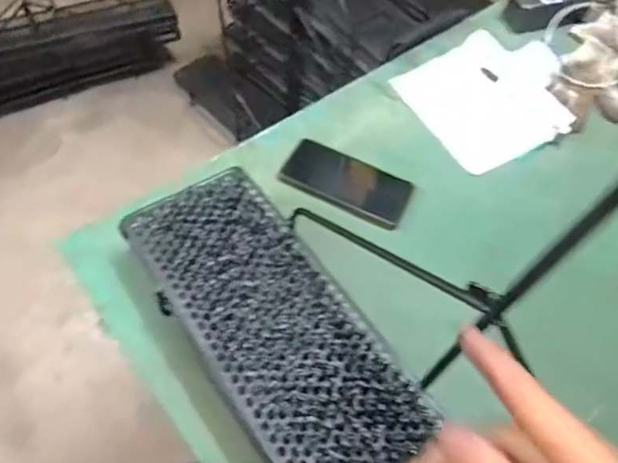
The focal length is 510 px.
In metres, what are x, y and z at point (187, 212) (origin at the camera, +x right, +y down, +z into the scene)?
(-0.125, -0.020, 0.528)

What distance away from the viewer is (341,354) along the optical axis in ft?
1.518

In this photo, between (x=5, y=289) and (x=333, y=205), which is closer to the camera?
(x=333, y=205)

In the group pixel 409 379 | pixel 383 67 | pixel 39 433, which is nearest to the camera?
pixel 409 379

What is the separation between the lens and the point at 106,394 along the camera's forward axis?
1099mm

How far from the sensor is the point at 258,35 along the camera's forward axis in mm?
1455

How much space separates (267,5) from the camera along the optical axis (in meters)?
1.431

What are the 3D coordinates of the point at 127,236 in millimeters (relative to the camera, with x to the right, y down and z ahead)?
(-191, 5, 539)

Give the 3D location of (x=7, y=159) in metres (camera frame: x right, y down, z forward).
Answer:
(-0.914, -0.218, 1.546)

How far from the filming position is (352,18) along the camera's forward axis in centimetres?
116.2

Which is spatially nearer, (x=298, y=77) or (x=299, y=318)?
(x=299, y=318)

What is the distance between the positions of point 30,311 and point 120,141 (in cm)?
49.9

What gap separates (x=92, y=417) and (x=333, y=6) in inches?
41.11

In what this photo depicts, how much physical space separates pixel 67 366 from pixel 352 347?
0.889 meters

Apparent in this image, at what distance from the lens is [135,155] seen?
1.367m

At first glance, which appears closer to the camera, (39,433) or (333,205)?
(333,205)

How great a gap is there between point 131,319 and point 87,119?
109.0 cm

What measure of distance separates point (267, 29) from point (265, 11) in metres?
0.048

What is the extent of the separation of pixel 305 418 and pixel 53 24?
1496mm

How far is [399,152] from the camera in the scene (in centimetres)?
68.5

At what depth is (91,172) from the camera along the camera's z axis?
135.1 cm

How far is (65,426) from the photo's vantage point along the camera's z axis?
1072mm

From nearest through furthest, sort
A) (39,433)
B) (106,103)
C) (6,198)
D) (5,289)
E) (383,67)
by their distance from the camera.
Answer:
(383,67) < (39,433) < (5,289) < (6,198) < (106,103)
